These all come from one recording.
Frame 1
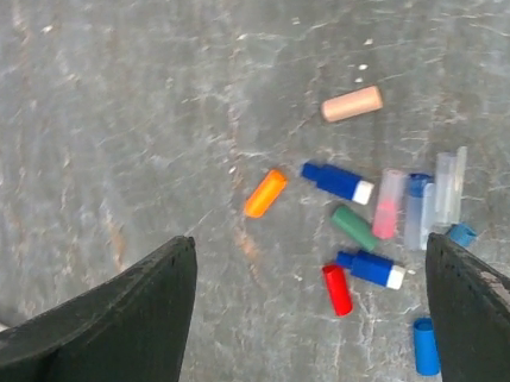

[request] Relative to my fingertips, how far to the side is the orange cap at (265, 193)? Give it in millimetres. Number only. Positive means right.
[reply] -27
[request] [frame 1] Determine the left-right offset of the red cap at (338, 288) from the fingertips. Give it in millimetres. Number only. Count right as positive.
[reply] 16
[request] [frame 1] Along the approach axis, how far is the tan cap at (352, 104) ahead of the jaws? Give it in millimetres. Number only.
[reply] 128
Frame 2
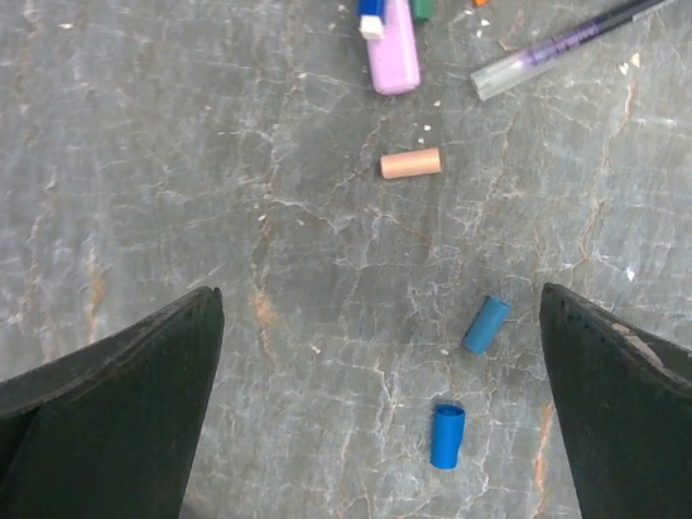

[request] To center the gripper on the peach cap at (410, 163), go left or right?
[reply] right
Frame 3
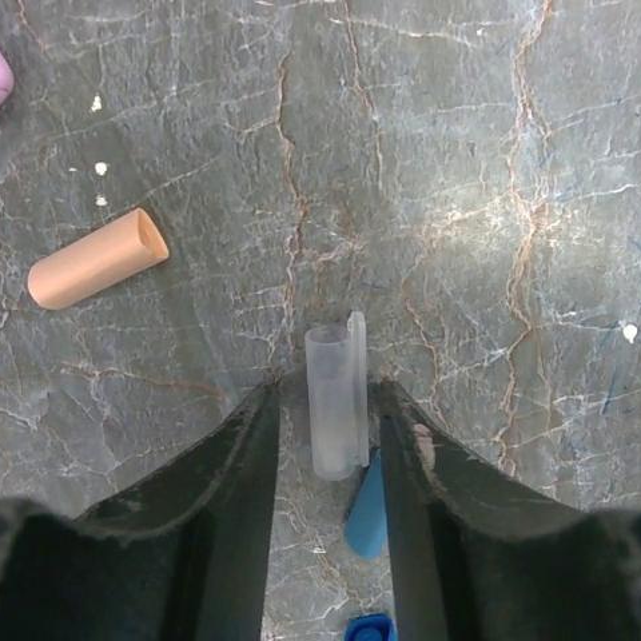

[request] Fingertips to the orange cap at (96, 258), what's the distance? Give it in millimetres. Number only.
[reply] 64
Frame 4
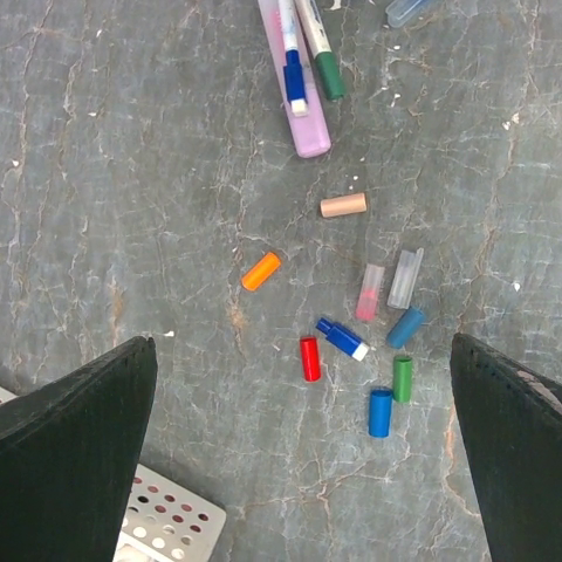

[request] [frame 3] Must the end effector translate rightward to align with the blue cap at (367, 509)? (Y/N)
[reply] Y
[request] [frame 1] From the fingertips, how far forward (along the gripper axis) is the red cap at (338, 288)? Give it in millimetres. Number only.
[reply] 67
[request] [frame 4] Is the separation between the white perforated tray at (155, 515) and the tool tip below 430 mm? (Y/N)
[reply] Y
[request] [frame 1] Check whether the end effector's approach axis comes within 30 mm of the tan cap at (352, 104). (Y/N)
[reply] N
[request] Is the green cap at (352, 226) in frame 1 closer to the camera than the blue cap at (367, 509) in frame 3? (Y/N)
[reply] N
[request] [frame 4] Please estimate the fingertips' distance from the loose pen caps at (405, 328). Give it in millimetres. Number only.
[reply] 212
